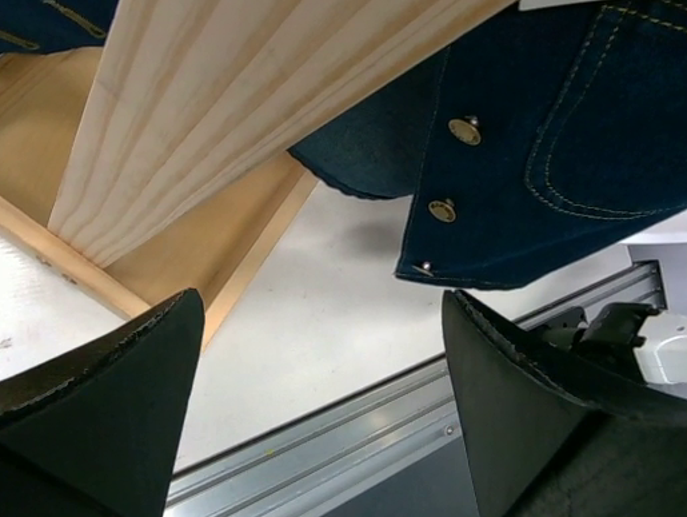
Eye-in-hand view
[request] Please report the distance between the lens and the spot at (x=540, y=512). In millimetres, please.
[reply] 80 mm
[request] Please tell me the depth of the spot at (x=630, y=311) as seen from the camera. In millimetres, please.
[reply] 573 mm
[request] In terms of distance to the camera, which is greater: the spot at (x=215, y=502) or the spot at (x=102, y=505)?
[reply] The spot at (x=215, y=502)
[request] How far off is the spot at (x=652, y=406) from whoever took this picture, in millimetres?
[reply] 70 mm
